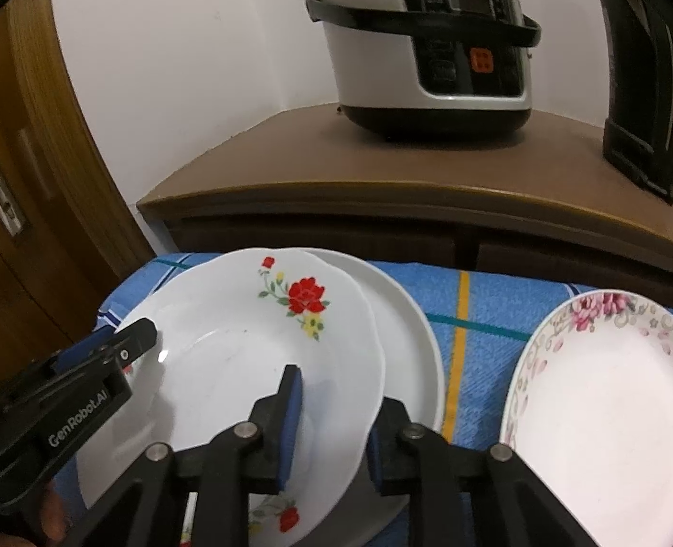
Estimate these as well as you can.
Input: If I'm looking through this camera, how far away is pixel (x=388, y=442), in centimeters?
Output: 7.2
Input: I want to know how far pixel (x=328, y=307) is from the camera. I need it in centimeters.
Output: 13.2
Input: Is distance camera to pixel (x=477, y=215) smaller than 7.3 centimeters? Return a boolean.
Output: false
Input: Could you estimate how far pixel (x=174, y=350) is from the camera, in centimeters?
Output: 15.7
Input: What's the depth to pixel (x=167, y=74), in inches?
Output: 11.6
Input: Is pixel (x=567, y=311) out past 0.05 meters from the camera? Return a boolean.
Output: true
